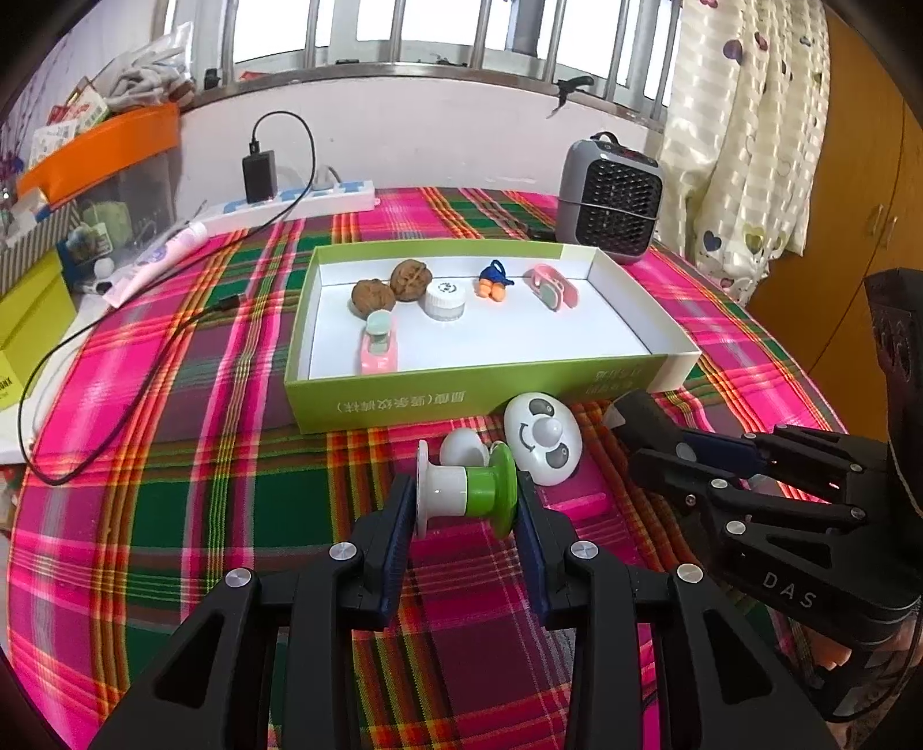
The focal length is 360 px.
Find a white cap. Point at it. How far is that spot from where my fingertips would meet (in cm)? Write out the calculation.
Where the fingertips would meet: at (461, 485), depth ≈ 13.1 cm
White cap: at (443, 300), depth ≈ 22.5 cm
Ahead = object depth - fingertip depth = 22.5 - 13.1 = 9.4 cm
Right of the fingertips ≈ -1.1 cm
Down from the fingertips ≈ -9.4 cm
Distance = √(ahead² + right² + down²) = √(9.4² + (-1.1)² + (-9.4)²) = 13.3 cm
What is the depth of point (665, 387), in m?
0.21
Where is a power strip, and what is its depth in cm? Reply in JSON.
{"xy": [331, 201], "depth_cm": 37.0}
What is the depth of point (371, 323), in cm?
19.1
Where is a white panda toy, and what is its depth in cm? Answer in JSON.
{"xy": [543, 439], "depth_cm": 15.3}
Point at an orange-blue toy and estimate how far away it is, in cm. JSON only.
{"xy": [494, 283], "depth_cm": 25.7}
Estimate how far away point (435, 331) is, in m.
0.23
